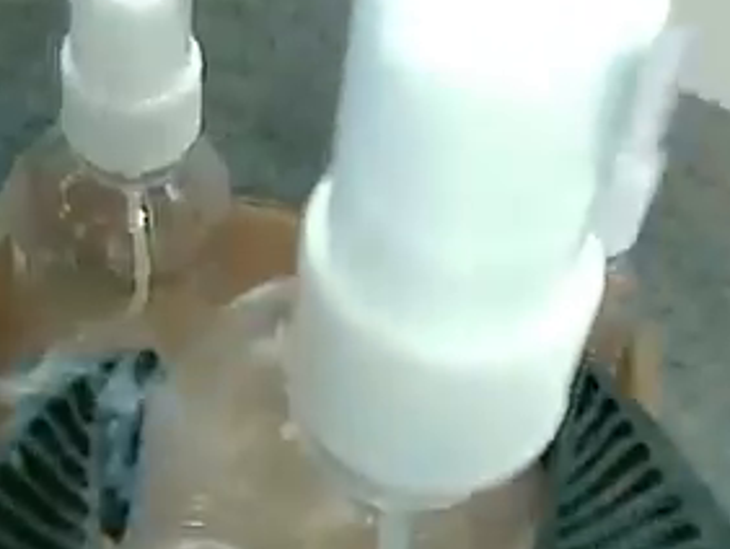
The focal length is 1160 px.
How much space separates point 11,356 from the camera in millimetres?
275

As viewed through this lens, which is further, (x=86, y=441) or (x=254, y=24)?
(x=254, y=24)

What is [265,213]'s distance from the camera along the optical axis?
27.7cm

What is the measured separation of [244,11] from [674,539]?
11.44 inches

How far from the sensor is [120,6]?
161 mm

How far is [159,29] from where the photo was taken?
0.166 meters

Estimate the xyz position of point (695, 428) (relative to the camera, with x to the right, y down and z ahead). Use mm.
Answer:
(87, 40, 312)

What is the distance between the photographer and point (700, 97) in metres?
0.381

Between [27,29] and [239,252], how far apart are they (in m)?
0.115

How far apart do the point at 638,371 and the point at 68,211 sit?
0.134 meters

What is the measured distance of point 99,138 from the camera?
18.4 cm

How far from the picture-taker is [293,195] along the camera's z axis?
12.87 inches

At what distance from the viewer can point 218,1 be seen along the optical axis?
14.25 inches

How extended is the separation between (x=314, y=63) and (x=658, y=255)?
0.118 meters

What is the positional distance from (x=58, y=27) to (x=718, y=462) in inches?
8.75

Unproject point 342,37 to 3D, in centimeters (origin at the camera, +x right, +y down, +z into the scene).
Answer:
(-0.7, -7.5, 36.3)

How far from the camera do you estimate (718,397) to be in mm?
319

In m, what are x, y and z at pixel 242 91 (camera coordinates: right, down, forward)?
(-0.037, -0.054, 0.344)

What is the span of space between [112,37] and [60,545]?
0.299 feet
